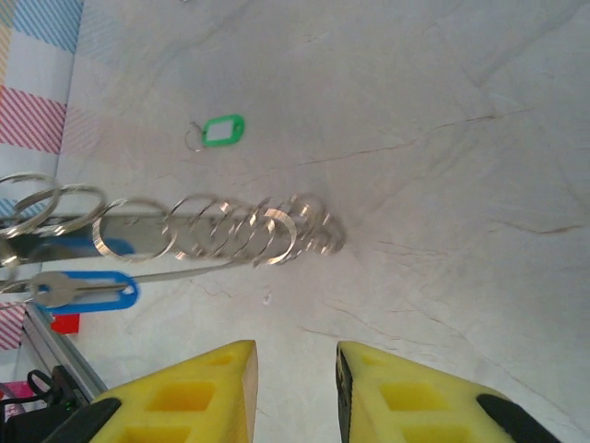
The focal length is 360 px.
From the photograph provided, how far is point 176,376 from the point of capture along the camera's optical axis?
7.2 cm

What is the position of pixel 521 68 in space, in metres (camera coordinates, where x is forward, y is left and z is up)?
(0.148, -0.095, 0.064)

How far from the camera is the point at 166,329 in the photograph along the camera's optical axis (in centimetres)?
31.2

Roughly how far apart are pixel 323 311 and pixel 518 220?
0.352 feet

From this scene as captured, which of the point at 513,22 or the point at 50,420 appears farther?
the point at 50,420

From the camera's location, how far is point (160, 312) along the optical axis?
0.32 meters

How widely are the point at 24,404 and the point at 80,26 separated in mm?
548

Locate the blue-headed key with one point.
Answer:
(83,289)

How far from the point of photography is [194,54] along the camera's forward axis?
0.32 meters

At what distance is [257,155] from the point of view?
0.831 ft

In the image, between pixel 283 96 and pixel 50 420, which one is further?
pixel 50 420

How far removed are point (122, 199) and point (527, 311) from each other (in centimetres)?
37.9

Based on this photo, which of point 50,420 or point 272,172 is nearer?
point 272,172

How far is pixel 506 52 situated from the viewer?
0.500ft

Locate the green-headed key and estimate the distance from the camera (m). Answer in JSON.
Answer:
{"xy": [221, 131], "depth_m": 0.280}

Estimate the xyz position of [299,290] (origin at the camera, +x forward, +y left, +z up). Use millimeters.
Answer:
(217, -5, -40)

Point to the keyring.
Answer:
(230, 230)

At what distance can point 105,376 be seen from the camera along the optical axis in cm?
38.6

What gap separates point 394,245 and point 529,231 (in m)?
0.06

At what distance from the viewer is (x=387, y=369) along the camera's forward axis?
7.3 centimetres
